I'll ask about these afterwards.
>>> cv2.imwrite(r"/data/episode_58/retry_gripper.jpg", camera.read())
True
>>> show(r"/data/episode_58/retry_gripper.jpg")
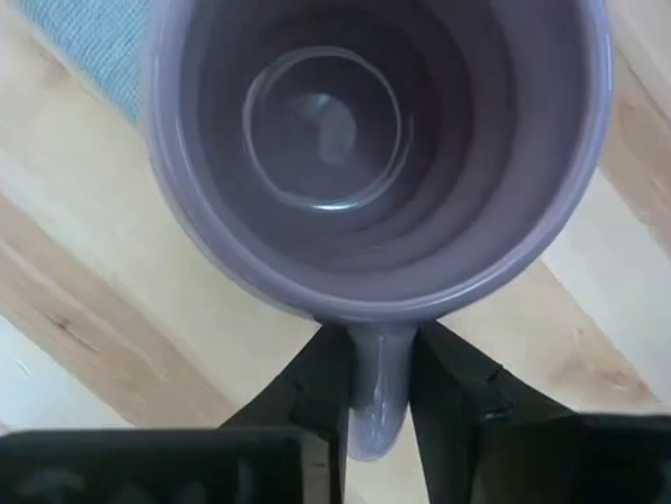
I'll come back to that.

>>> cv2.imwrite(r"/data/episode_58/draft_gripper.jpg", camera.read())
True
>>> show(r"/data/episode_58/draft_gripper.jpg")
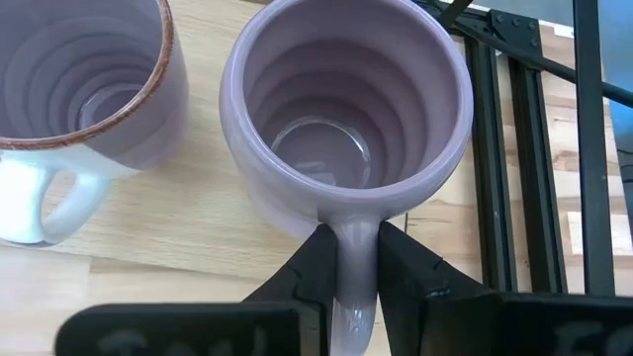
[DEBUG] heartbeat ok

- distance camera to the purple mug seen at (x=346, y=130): 17.5 cm
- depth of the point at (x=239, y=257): 20.6 cm
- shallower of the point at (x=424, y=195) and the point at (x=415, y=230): the point at (x=424, y=195)
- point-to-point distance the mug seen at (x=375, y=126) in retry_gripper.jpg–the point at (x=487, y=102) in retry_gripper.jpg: 4.0 cm
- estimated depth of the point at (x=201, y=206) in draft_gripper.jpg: 20.5 cm
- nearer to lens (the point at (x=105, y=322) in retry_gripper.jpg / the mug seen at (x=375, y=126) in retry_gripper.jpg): the mug seen at (x=375, y=126) in retry_gripper.jpg
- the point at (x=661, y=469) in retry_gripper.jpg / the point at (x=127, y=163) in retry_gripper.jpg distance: 18.1 cm
